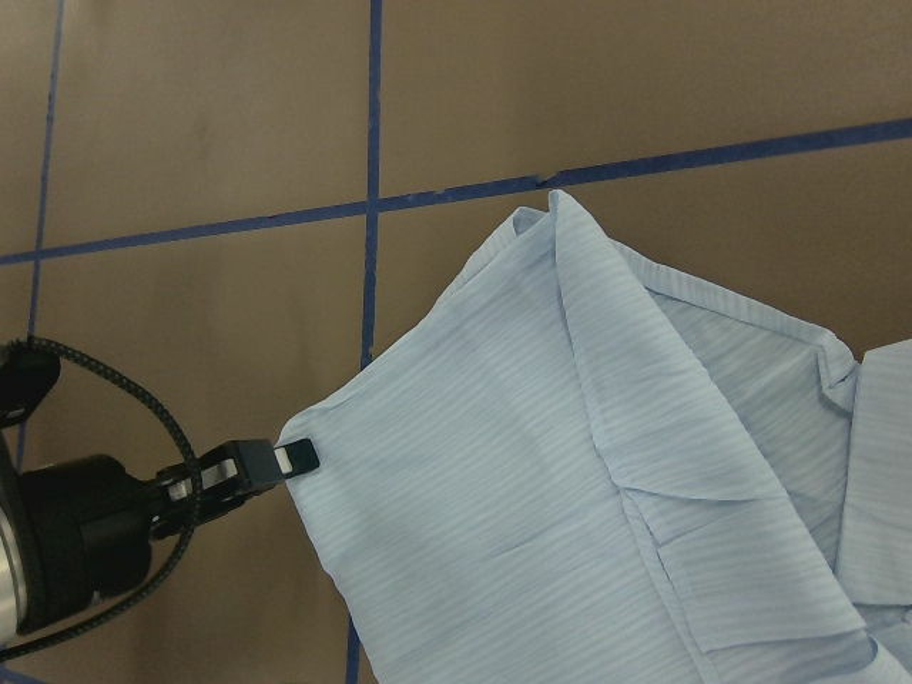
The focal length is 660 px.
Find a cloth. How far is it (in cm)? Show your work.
Pixel: (580, 480)
Edges: (281, 437), (864, 437)
Apparent size = 864 - 281 = 583 px
True size ≈ 35.8 cm
Depth = focal length * true size / apparent size = 660 * 35.8 / 583 = 40.5 cm
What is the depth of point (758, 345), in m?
0.345
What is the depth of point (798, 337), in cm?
33.8
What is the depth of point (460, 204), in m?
0.436
